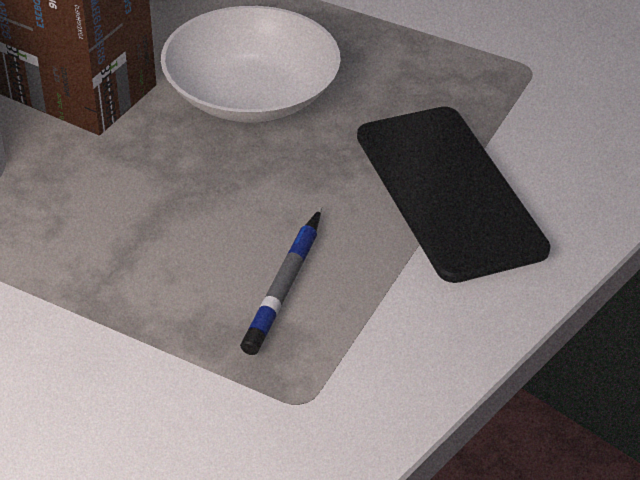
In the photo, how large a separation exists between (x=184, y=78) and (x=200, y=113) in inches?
1.08

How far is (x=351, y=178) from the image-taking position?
0.835 m

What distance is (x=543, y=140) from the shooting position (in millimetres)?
868

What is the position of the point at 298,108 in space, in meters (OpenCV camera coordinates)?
(-0.014, -0.086, 0.849)

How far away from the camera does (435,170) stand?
830 mm

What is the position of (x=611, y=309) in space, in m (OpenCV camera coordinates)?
(0.387, 0.092, 1.713)

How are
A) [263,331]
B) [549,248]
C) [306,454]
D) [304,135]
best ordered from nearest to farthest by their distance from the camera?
[306,454], [263,331], [549,248], [304,135]

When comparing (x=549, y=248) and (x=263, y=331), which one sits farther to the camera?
(x=549, y=248)

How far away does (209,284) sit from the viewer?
76.4cm

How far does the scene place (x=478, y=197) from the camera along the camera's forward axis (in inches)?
31.96

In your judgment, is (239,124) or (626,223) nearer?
(626,223)

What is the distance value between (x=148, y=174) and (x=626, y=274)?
0.310 metres

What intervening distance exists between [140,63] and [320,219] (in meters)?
0.174

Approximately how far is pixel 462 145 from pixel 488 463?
1.068 meters

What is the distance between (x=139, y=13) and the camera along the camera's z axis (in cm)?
84.7

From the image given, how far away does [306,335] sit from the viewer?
73.7cm

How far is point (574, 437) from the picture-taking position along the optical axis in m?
1.872
